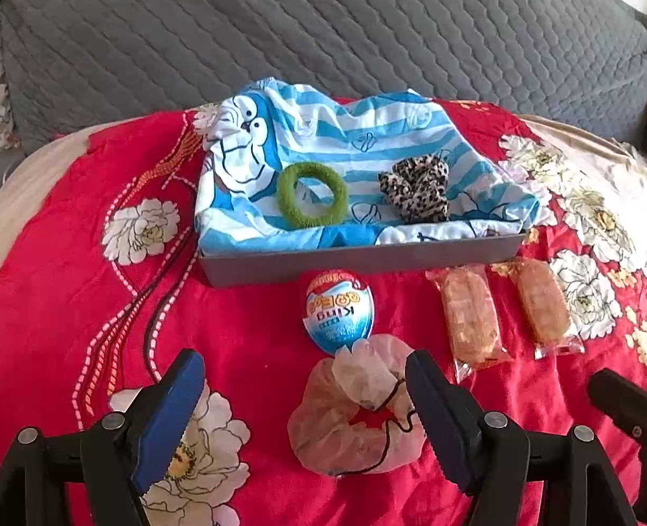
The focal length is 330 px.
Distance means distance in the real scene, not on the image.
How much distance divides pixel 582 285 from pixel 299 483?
326 millimetres

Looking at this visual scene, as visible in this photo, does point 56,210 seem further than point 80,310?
Yes

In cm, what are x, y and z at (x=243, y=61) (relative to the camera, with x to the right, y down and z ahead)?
(-14.8, -38.5, 53.0)

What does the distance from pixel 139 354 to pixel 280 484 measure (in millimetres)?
143

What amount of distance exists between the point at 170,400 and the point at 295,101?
1.235ft

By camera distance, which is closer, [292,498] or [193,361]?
[193,361]

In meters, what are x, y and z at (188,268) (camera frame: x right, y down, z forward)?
(-0.121, 0.005, 0.279)

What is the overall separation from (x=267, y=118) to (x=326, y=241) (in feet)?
0.668

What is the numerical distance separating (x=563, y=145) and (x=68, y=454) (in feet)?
2.793

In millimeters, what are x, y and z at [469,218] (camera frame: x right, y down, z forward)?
(155, -47, 322)

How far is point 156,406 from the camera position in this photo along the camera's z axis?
2.98 inches

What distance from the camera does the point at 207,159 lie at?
28.5 cm

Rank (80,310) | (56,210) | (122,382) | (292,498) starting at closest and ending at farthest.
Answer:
1. (292,498)
2. (122,382)
3. (80,310)
4. (56,210)

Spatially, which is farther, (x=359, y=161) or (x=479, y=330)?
(x=359, y=161)

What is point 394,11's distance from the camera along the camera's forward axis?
51.0 cm

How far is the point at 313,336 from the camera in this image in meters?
0.232

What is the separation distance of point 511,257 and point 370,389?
21.7cm

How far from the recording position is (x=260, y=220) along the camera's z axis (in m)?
0.297

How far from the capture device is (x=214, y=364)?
0.741 feet

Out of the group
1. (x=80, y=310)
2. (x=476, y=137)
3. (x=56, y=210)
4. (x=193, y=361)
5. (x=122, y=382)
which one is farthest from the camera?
(x=476, y=137)

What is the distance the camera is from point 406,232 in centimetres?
27.1

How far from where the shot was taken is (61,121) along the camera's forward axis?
483 mm

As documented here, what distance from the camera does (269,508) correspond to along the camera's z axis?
0.153 m
